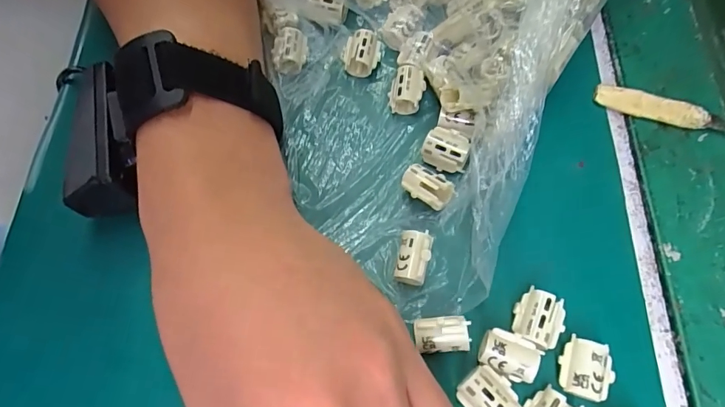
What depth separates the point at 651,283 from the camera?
0.627ft

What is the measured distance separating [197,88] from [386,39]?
11.0cm

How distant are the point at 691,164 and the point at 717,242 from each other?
0.127 feet

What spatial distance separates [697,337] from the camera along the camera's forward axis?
0.593 ft

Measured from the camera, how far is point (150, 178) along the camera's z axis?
0.544 feet

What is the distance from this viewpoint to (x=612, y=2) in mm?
237

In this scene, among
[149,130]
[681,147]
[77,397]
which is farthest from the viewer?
[681,147]

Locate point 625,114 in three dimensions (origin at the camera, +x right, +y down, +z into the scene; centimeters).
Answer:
(13.3, -4.5, 21.6)

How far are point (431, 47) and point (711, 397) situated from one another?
197mm

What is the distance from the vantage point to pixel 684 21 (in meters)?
0.233

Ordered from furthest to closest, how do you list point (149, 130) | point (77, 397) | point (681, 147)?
1. point (681, 147)
2. point (77, 397)
3. point (149, 130)

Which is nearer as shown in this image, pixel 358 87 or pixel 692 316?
pixel 692 316

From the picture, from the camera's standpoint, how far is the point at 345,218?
0.210 meters

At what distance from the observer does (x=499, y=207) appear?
172 mm

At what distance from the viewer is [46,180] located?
217 millimetres

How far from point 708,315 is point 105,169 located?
26.4 centimetres

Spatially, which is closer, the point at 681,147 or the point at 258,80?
the point at 258,80

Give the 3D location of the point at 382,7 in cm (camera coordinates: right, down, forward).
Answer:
(1.1, -11.0, 24.0)

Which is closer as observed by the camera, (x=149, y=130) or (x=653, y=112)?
(x=149, y=130)

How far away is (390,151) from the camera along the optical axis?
0.217 metres

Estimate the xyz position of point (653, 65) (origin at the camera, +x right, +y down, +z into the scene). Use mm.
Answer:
(155, -74, 229)

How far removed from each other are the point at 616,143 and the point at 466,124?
0.076 metres

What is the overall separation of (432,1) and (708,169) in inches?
6.39
